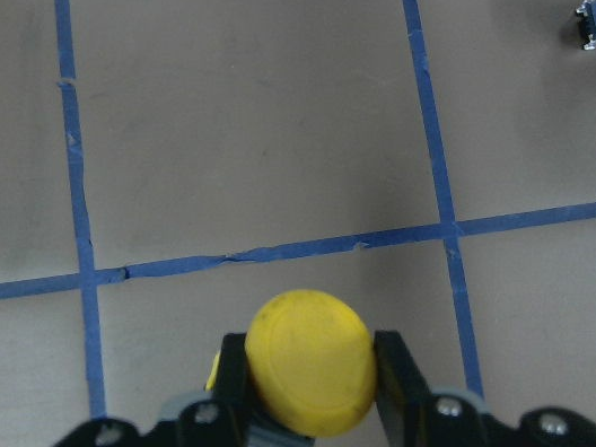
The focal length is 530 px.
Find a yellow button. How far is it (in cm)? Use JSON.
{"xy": [308, 345], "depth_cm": 14.8}
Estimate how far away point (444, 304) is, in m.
0.34
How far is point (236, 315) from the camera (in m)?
0.34
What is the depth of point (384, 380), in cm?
13.9
